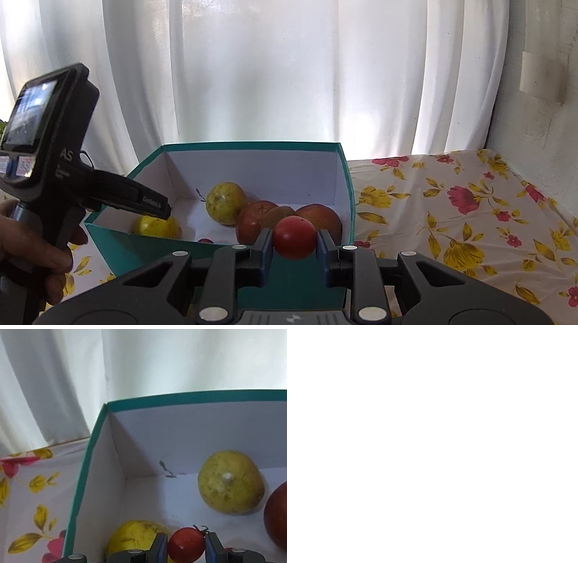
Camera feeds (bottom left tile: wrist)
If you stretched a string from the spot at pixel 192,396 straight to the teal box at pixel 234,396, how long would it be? 4.1 centimetres
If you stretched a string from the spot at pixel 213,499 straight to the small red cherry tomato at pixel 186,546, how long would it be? 12.8 centimetres
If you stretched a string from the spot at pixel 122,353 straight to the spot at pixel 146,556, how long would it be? 27.4 centimetres
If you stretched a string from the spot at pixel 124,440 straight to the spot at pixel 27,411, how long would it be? 18.8 centimetres
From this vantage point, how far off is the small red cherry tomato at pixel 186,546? 12.6 centimetres
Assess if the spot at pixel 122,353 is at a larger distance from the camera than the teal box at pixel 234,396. yes
